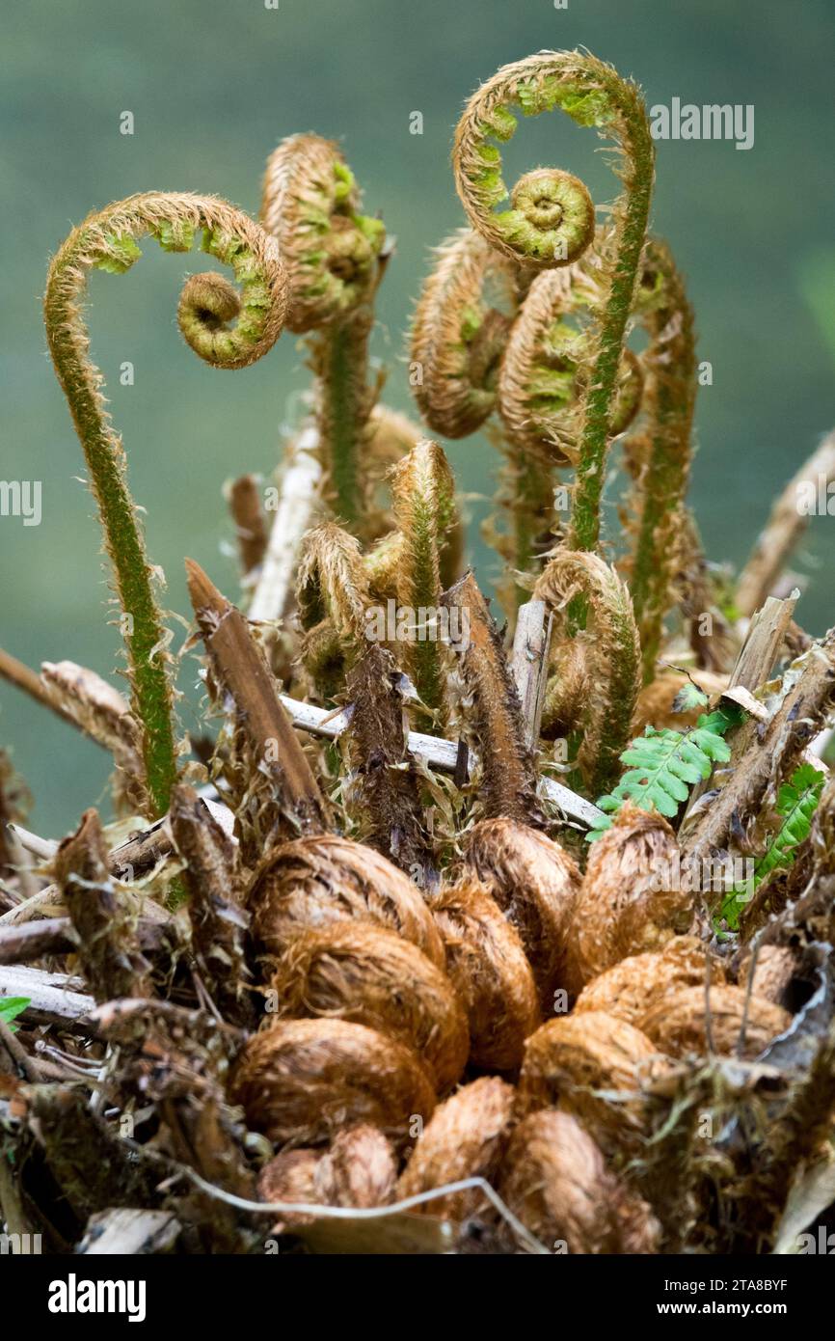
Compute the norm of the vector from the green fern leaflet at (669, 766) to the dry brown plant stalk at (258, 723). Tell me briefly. Close to 6.5cm.
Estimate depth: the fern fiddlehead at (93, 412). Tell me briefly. 33.0cm from the camera.
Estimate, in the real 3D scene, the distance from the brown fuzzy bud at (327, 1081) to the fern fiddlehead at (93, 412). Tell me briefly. 12.1cm
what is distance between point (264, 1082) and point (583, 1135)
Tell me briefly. Looks like 4.2cm.
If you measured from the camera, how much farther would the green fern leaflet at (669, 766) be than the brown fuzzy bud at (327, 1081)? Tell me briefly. By about 6.2cm.
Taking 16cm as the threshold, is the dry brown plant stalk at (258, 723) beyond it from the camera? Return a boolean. True
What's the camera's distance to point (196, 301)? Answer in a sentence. I'd say 33.2cm.
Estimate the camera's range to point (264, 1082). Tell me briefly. Somewhere near 26.6cm.
